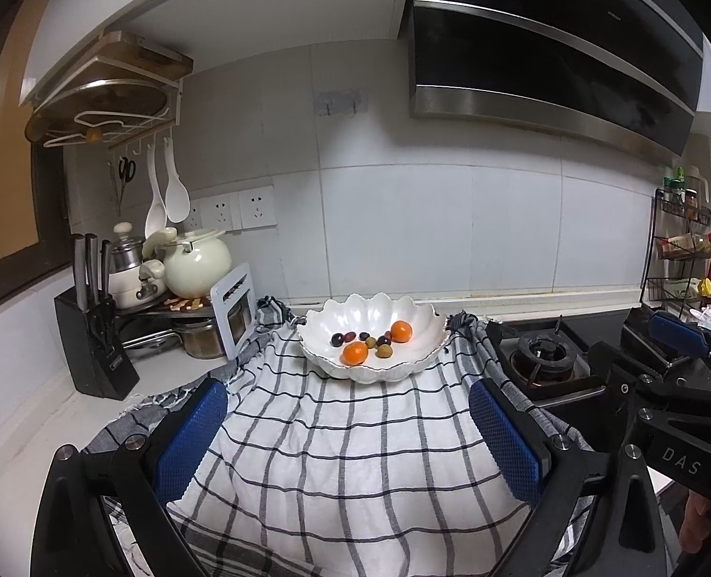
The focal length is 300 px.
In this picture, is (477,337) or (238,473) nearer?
(238,473)

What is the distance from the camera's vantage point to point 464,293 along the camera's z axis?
0.692 metres

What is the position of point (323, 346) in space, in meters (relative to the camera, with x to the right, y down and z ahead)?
(-0.063, 0.115, 0.577)

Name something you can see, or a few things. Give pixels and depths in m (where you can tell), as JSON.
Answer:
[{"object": "range hood", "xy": [543, 66]}, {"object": "gas stove burner", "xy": [543, 353], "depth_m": 0.442}, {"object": "checked cloth", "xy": [351, 449], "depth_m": 0.355}, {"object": "white scalloped bowl", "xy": [418, 316], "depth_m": 0.624}, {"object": "knife block", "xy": [95, 348]}, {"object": "spice rack", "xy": [687, 268]}]

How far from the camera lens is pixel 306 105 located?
545mm

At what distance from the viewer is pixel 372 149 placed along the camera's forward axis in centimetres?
58.0

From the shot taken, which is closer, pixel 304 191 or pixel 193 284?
pixel 193 284

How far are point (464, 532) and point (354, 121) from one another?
0.713 metres

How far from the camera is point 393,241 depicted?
0.654 m

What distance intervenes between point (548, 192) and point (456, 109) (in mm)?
327

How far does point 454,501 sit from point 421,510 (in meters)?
0.040

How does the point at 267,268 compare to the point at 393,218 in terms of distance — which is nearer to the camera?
the point at 393,218

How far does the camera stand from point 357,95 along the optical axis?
0.534m

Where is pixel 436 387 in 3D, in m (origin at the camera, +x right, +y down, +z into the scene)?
(0.137, 0.166, 0.465)

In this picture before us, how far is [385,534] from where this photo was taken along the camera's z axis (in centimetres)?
23.2

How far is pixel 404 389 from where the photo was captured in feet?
1.532

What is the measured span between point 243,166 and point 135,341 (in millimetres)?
469

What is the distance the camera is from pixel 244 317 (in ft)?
2.257
